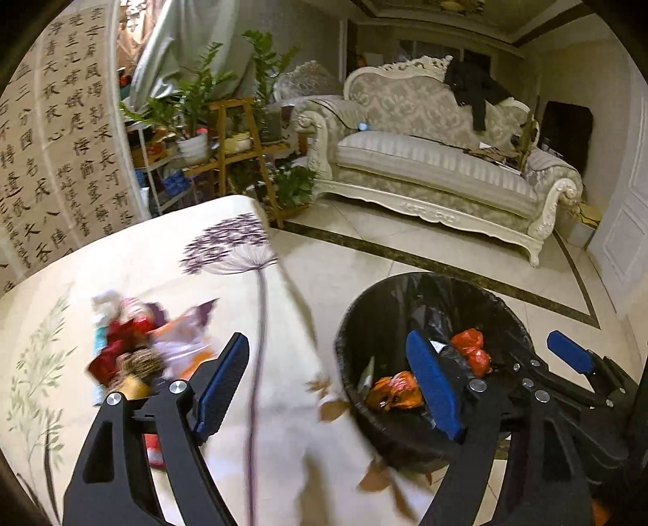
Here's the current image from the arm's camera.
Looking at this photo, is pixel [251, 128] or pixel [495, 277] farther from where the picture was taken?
pixel [495, 277]
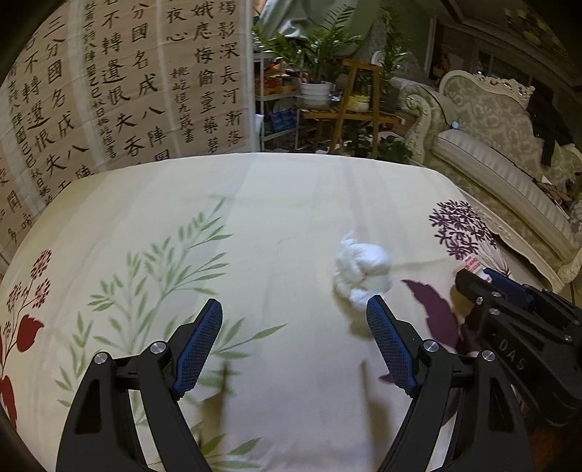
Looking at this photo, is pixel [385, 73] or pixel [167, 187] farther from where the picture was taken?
pixel [385, 73]
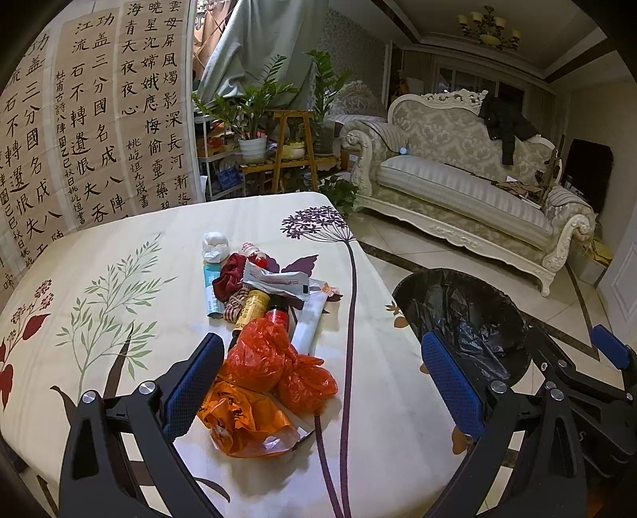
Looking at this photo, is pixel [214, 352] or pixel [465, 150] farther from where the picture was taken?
pixel [465, 150]
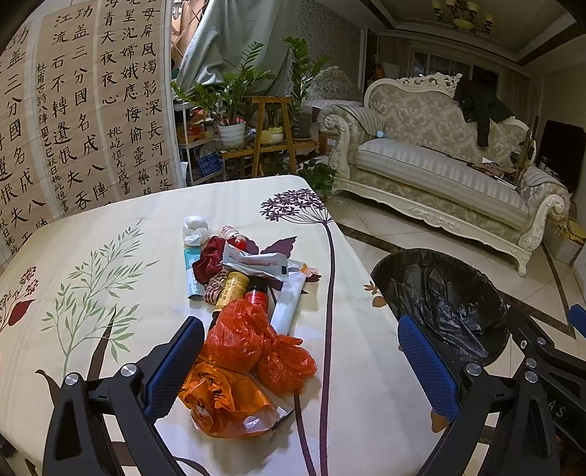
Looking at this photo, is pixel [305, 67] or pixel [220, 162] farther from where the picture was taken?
pixel [220, 162]
